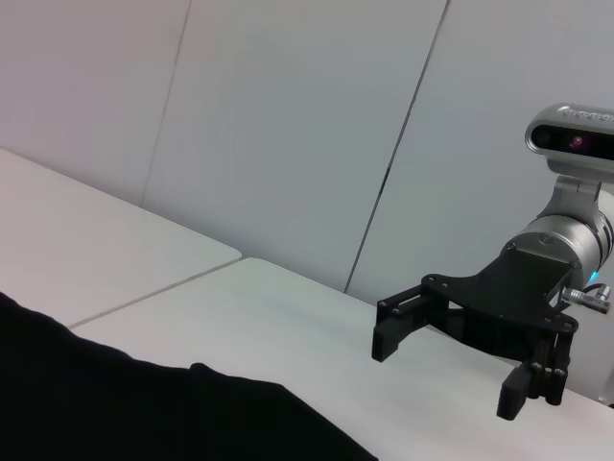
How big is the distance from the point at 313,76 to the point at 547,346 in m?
0.593

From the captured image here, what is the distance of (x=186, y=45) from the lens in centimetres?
90.0

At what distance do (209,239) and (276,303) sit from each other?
0.207 m

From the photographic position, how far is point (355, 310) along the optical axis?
82.2 cm

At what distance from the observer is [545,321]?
357 mm

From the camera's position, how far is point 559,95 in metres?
0.751

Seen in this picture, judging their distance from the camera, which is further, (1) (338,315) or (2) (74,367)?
(1) (338,315)

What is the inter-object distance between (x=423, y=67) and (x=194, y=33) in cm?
35.0

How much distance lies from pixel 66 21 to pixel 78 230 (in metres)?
0.387

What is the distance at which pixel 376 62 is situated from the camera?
816mm

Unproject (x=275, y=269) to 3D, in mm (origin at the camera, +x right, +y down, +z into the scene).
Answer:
(-38, 54, 884)

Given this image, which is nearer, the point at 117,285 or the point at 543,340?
the point at 543,340

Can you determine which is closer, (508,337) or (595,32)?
(508,337)

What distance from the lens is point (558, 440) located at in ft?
2.074

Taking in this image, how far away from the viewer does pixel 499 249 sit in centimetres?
81.1

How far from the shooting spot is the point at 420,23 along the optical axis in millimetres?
789

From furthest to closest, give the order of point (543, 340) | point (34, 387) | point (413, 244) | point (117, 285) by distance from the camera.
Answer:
point (413, 244) → point (117, 285) → point (34, 387) → point (543, 340)

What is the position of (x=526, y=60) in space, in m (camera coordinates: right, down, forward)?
(0.289, -0.221, 0.756)

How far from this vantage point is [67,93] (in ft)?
3.214

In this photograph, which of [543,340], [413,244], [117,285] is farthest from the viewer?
[413,244]

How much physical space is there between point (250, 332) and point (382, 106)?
378mm

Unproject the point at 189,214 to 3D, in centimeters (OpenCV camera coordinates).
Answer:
(-18.1, -3.1, 95.1)

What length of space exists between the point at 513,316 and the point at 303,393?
10.10 inches
